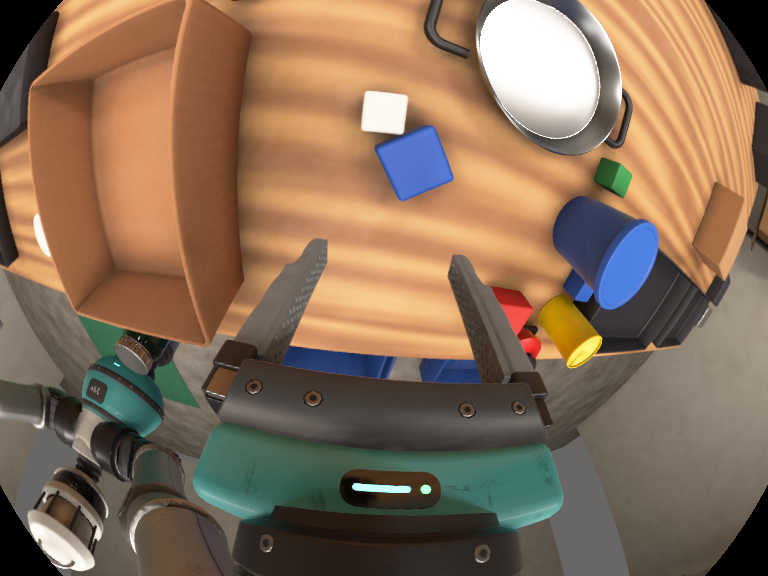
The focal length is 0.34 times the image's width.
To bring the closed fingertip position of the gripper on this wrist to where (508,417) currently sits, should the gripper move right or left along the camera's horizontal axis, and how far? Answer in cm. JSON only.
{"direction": "right", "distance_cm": 2.8}

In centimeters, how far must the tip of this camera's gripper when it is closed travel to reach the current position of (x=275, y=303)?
8.7

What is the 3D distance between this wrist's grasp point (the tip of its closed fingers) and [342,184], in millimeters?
96

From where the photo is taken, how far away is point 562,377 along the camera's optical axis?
209.7cm

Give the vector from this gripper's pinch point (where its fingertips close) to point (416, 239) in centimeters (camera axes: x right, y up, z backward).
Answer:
(2.9, 2.9, -8.8)

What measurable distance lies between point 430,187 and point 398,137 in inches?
1.87

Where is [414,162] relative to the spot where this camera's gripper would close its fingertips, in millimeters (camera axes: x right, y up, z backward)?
(20, 76, -15)

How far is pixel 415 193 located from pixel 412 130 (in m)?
0.052

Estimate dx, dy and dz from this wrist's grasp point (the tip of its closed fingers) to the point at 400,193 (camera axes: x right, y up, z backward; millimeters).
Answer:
(10, 55, -30)

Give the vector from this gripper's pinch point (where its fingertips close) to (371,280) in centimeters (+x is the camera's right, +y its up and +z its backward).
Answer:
(-1.7, -1.2, -11.2)

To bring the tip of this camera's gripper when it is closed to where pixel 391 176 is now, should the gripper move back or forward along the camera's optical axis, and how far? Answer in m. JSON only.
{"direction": "forward", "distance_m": 0.021}

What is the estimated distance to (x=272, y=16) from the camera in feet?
0.377

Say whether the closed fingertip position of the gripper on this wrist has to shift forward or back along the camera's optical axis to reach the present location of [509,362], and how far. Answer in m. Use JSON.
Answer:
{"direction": "back", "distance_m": 0.083}

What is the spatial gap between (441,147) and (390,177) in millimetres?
47

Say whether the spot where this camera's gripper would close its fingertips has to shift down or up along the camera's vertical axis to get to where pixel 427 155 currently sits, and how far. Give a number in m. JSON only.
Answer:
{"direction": "up", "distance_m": 0.082}

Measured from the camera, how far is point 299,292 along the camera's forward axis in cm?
11.2

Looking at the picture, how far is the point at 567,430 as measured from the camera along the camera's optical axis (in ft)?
11.835

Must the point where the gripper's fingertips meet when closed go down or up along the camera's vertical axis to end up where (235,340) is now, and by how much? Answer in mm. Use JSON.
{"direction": "down", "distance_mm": 38}

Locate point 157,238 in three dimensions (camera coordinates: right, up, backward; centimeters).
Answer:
(-25.6, 5.6, -21.2)

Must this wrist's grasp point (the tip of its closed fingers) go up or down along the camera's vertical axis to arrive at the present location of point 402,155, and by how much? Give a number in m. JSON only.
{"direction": "up", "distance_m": 0.080}
